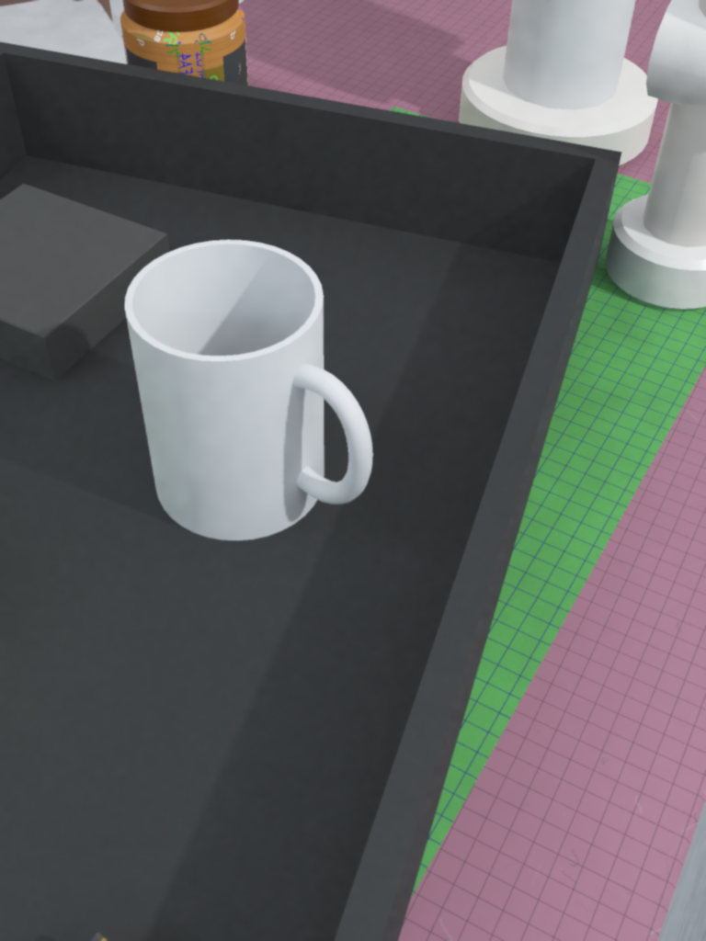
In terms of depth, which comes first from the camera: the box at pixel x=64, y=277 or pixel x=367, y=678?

pixel x=367, y=678

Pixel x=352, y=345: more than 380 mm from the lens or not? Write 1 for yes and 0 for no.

1

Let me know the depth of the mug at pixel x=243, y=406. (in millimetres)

438 mm

